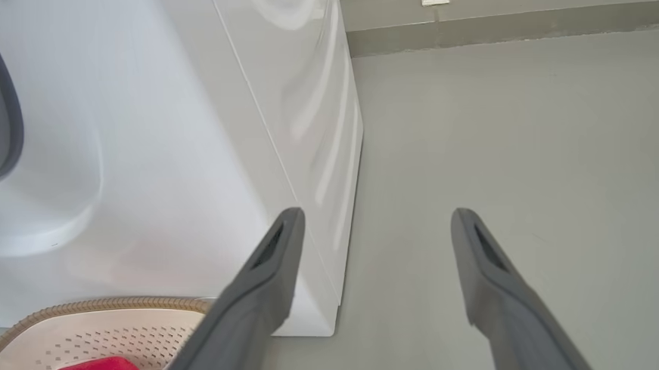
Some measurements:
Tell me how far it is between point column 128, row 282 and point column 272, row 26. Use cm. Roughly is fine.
31 cm
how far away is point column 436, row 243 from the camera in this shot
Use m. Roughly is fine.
I'd say 0.58 m.
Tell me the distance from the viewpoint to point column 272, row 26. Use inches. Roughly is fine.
Roughly 13 in from the viewpoint.
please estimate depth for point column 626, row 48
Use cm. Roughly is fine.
85 cm or so.
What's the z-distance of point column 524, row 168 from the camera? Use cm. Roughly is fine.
Looks like 65 cm.
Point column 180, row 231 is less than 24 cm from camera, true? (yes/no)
No
